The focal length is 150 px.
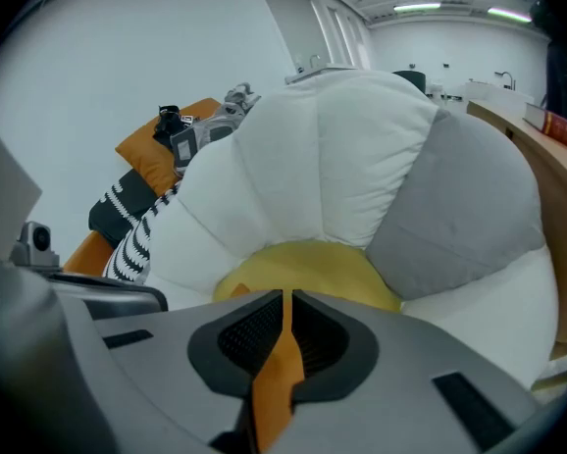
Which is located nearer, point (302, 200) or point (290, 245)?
point (302, 200)

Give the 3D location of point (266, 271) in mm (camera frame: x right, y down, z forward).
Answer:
(-37, 96, 315)

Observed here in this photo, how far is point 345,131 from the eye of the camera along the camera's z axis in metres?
0.222

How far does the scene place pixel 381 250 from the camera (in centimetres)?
24.6

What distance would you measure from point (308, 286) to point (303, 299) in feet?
0.568

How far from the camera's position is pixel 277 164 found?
1.012 feet

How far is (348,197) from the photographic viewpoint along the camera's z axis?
262mm

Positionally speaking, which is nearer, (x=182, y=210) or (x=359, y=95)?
(x=359, y=95)

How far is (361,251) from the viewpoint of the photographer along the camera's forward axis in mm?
299

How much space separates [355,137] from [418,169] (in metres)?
0.118

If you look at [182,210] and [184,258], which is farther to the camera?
[182,210]

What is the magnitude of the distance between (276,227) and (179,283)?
28.3 cm

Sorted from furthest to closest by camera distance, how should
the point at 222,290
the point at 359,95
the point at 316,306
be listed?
the point at 222,290 → the point at 359,95 → the point at 316,306

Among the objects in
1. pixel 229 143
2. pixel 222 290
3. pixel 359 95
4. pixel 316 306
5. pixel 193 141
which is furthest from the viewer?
pixel 193 141

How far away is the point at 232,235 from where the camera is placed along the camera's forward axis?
14.91 inches

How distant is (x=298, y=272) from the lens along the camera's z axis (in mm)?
286

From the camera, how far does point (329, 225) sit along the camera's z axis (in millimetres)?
329

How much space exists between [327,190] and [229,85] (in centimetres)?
133.8

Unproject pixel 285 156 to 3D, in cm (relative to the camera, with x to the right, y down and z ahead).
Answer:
(0.5, -15.1, 29.6)

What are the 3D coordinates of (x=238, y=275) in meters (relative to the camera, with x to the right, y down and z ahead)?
(-0.107, 0.116, 0.342)

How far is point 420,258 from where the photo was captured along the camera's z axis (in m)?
0.172

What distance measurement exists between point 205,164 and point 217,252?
24.1 centimetres

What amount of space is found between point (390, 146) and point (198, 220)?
0.458 metres
